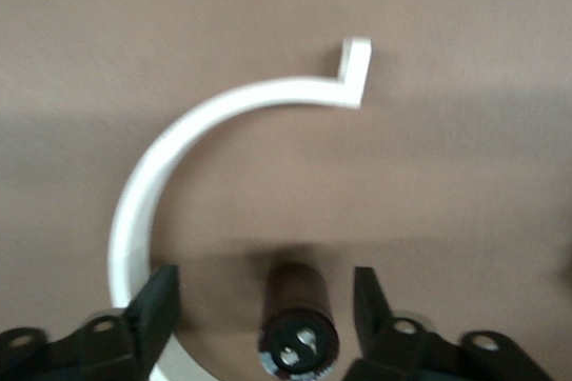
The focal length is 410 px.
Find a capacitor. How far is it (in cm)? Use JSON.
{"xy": [298, 344], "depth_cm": 13.7}
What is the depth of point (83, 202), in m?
0.181
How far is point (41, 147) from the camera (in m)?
0.180
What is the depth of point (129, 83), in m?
0.177
